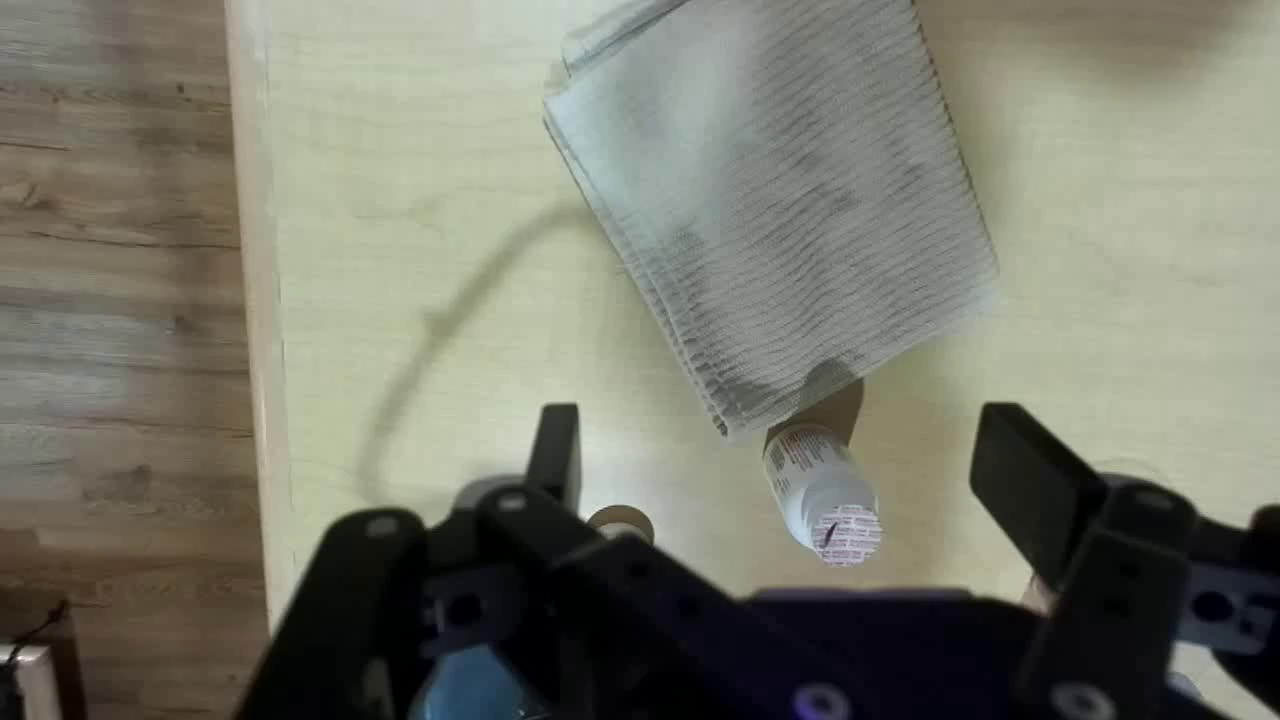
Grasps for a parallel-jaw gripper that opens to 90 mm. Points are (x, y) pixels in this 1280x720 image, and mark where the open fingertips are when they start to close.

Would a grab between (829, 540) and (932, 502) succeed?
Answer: No

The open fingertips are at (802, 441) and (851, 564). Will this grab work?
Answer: Yes

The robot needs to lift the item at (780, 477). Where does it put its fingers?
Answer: [[768, 532], [885, 472]]

